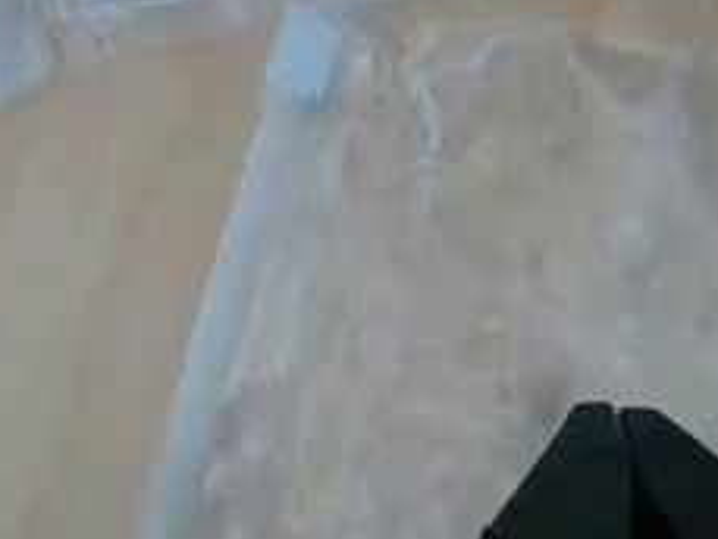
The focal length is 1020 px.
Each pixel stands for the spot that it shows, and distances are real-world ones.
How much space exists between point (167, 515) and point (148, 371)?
0.072 ft

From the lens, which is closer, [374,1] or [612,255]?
[612,255]

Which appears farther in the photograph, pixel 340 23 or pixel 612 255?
pixel 340 23

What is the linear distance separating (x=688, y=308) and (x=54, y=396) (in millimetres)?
96

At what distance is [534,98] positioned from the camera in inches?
6.46

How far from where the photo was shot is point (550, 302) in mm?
152

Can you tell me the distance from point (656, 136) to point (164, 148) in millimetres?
80

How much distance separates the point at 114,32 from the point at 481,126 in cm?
6.5

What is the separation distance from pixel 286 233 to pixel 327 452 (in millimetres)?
35

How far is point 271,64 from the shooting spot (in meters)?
0.17

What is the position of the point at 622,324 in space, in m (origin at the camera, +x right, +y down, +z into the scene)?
(0.040, 0.008, 0.149)

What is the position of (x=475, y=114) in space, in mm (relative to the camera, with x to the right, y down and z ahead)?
(19, -25, 165)

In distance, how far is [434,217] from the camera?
16.0 cm

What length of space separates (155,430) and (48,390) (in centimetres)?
1.8

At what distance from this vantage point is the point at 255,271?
162mm

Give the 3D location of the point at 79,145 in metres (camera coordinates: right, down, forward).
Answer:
(-0.044, -0.020, 0.175)

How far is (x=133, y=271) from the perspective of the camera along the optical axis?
16.6cm

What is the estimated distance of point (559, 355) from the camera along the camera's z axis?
0.15 m

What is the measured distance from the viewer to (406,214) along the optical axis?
6.33 inches

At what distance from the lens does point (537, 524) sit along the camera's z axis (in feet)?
0.24
